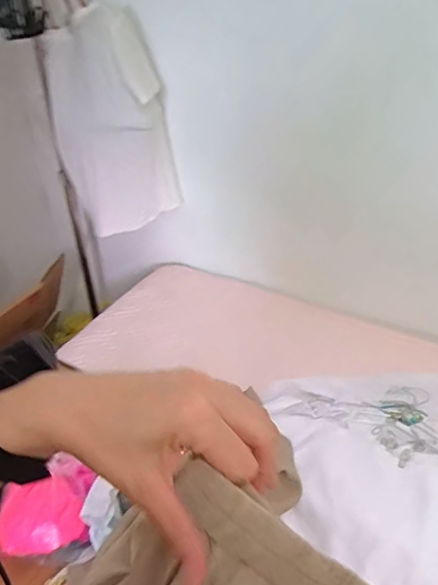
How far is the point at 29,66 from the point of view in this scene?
4.311ft

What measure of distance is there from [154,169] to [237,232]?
31.3cm

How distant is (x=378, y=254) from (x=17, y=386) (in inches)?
49.40

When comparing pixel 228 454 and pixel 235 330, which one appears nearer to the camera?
pixel 228 454

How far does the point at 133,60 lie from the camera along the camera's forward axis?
1.220 meters

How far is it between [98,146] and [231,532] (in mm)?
1269

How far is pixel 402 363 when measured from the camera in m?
1.254

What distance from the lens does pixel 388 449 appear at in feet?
3.135

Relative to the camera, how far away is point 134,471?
0.842 ft

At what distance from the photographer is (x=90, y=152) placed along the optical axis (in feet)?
4.576

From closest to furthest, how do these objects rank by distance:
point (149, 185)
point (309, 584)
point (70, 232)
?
point (309, 584)
point (149, 185)
point (70, 232)

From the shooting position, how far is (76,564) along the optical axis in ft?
2.701

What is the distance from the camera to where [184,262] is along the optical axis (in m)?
1.612

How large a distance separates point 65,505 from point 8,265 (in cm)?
99.5

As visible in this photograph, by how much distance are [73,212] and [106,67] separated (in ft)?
1.547

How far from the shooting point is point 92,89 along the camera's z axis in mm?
1318

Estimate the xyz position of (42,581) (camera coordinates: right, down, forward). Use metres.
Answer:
(-0.305, 0.499, 0.823)

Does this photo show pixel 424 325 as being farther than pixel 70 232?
No

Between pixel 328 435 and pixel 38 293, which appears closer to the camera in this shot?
pixel 328 435

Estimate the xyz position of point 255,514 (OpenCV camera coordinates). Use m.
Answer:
(0.019, 0.118, 0.257)

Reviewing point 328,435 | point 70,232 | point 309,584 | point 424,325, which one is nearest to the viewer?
point 309,584

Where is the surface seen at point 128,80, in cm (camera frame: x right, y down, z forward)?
(-21.4, -49.7, 125.2)

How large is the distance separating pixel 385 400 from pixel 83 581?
0.715 meters
